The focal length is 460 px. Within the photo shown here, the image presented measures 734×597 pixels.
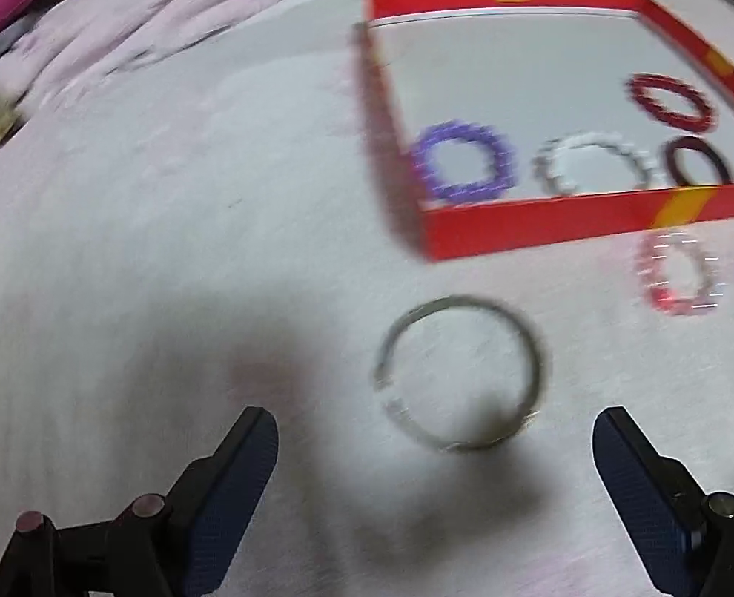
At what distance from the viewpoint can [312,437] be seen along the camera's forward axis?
16.5 cm

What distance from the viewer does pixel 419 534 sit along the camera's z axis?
0.142 meters

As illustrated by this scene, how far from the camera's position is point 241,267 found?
21.4cm

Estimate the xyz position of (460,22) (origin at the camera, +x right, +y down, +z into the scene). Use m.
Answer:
(0.068, -0.223, 0.313)

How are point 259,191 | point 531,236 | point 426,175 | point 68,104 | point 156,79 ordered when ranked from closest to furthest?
1. point 531,236
2. point 426,175
3. point 259,191
4. point 156,79
5. point 68,104

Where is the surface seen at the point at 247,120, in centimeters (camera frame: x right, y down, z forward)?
(-8.4, -11.9, 28.5)

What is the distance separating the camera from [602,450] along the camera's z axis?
102 millimetres

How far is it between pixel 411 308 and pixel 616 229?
0.102 metres

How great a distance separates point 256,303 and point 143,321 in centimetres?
6.2

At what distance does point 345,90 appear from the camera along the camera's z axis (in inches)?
11.32

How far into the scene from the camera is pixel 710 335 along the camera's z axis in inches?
6.13

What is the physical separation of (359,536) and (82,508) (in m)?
0.128

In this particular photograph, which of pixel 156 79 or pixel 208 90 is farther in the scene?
pixel 156 79

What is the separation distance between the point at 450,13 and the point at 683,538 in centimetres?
38.7

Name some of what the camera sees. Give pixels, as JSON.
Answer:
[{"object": "silver bangle", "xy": [459, 371]}]

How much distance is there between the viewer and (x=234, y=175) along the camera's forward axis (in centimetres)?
25.5

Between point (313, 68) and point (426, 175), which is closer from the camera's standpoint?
point (426, 175)

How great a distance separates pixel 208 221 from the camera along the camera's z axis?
0.236 m
